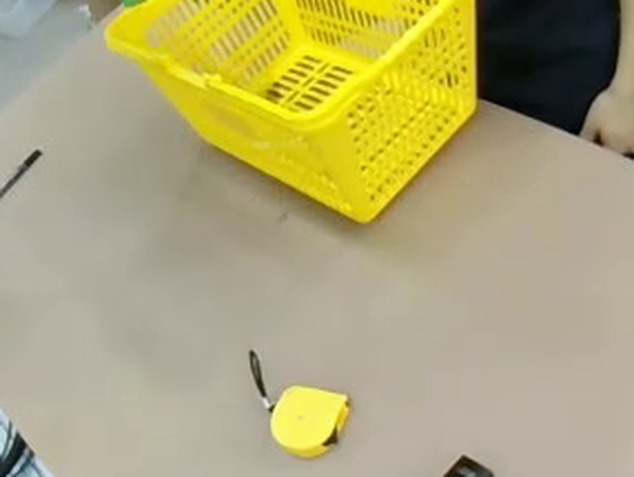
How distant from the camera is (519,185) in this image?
777 mm

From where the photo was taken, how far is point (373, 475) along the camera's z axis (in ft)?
2.100

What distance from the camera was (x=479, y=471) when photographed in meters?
0.583

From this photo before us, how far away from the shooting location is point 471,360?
679 mm

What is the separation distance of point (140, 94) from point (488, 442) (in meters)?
0.702

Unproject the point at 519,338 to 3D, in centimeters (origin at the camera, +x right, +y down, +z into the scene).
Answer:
(17.7, 8.4, 67.6)

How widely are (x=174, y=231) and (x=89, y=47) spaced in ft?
1.616

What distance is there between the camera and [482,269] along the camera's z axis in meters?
0.732

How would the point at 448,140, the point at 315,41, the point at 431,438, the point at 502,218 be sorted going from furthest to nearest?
1. the point at 315,41
2. the point at 448,140
3. the point at 502,218
4. the point at 431,438

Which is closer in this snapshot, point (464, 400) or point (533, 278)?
point (464, 400)

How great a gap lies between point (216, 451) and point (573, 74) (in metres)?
0.648

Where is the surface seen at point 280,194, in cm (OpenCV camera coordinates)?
(-3.9, -4.8, 87.3)

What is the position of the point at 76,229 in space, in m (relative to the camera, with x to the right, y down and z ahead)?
(-0.293, -0.012, 0.949)

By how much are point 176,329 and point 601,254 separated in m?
0.423

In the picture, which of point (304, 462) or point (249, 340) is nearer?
point (304, 462)

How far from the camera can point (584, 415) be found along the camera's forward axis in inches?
24.21

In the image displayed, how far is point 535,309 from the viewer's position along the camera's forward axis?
689 millimetres

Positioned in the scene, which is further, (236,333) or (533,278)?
(236,333)

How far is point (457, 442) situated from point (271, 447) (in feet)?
0.536

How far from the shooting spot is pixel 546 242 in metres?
0.728

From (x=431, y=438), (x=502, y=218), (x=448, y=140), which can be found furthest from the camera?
(x=448, y=140)

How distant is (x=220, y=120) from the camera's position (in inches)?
32.32

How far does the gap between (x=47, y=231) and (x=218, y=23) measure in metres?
0.335
